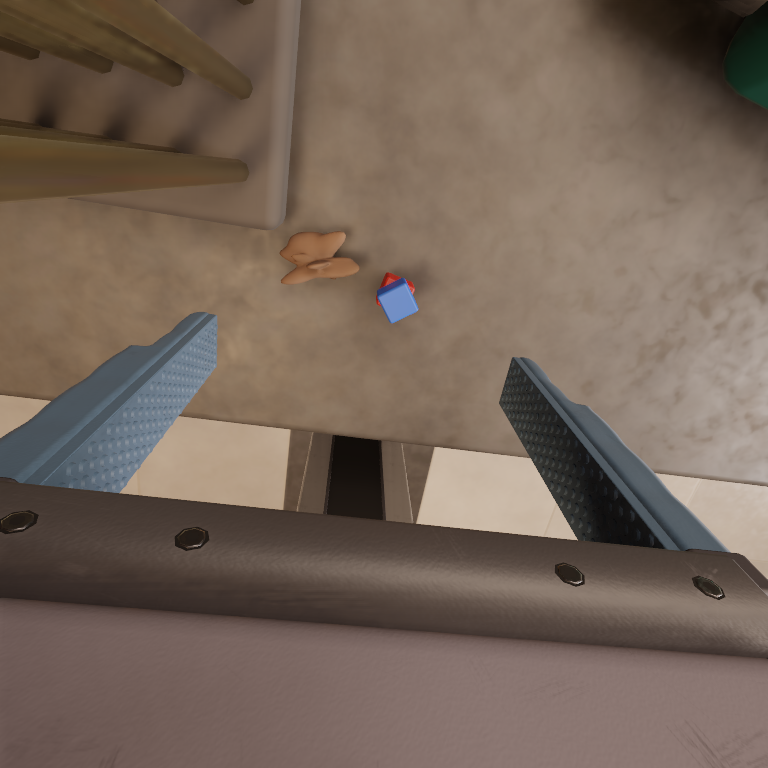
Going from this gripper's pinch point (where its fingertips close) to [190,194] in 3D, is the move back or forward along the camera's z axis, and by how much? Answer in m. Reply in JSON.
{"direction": "forward", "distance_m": 0.225}

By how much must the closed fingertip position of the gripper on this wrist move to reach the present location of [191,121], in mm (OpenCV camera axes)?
(-160, -219, 201)

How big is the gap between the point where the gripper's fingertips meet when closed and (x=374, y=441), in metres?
0.897

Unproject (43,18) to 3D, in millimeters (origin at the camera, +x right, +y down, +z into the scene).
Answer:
(-165, -177, 227)

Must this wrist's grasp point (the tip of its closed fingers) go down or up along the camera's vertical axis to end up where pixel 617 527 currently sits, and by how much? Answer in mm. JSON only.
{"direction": "down", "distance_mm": 47}

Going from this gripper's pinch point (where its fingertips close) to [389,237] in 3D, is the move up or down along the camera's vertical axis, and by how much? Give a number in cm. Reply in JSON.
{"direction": "up", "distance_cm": 14.8}

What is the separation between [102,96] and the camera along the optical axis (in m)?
0.399

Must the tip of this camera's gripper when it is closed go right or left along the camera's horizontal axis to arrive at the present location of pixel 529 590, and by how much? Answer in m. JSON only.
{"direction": "right", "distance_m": 0.030}

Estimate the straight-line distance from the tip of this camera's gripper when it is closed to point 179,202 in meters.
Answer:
0.332

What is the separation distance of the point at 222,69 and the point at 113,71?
0.147 meters

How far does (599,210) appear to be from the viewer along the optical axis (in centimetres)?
50.1

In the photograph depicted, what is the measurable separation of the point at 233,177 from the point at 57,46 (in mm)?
134

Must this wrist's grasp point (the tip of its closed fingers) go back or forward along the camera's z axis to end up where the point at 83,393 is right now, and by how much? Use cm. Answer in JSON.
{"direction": "back", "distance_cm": 8.7}

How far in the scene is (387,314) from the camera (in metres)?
0.478

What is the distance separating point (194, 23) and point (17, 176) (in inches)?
13.20

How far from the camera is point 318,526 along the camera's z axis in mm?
75

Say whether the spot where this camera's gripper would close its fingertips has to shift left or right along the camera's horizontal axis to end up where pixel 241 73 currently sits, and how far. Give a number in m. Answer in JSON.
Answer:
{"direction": "left", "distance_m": 0.104}

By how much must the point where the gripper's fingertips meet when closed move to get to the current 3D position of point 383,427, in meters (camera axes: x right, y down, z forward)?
(0.008, 0.066, 0.393)

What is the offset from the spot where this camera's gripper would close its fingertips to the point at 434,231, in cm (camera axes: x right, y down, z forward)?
(6.3, -15.4, 29.6)

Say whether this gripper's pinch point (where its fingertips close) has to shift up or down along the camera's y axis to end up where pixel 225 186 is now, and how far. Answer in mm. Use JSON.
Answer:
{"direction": "up", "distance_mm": 172}
